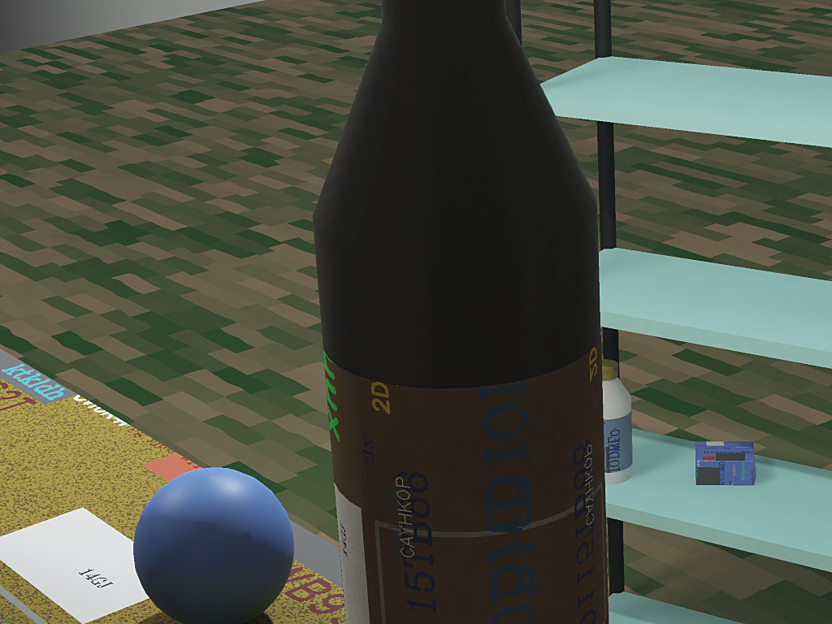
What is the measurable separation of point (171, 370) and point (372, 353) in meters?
2.738

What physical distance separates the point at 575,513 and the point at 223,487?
0.183 metres

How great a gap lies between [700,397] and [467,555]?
2.495 meters

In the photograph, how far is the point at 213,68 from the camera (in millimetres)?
5267

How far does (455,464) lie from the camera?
49.1 centimetres

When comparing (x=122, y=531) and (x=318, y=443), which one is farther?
(x=318, y=443)

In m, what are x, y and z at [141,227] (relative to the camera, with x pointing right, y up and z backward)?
(-0.570, 0.176, -3.949)

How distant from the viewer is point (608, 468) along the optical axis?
2.133 meters

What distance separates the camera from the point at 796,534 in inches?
78.89

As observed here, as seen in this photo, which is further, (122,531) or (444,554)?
(122,531)

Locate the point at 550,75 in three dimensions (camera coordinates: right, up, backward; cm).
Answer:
(35.1, 61.6, -495.8)

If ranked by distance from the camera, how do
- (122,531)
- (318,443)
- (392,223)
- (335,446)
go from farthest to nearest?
1. (318,443)
2. (122,531)
3. (335,446)
4. (392,223)

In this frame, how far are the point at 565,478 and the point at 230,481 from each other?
189mm

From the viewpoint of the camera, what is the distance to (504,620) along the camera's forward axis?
50.8cm

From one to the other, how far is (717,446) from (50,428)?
1393mm

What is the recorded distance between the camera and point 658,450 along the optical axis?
7.272 ft

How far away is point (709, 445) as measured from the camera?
2.149 metres

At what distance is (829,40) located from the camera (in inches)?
202.62

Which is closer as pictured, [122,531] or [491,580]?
[491,580]

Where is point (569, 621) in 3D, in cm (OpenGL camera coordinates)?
(4.2, -8.5, -51.8)

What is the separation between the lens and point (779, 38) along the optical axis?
5.199m

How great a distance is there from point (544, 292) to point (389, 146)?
54 mm

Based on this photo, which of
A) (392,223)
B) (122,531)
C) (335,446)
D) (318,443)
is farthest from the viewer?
(318,443)
